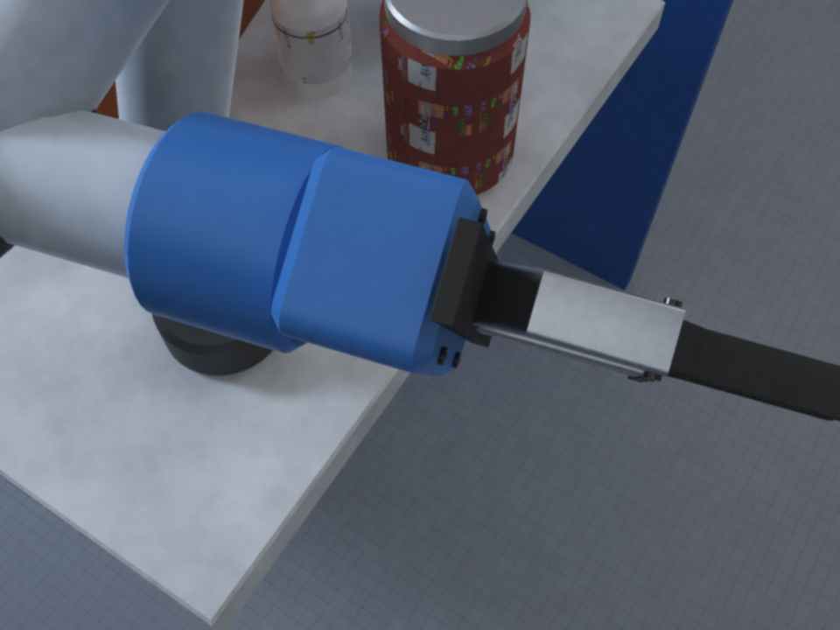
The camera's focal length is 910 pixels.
farther object (the spot at pixel <624, 530> | the spot at pixel <519, 18>):
the spot at pixel <624, 530>
farther object (the spot at pixel <3, 178> | the spot at pixel <382, 290>):
the spot at pixel <3, 178>
the spot at pixel <790, 165> or the spot at pixel <490, 117> farther away:
the spot at pixel <790, 165>
the spot at pixel <104, 232> distance from lens:
25.1 cm
the spot at pixel <382, 290> → the spot at pixel <490, 117> length:
35.1 cm
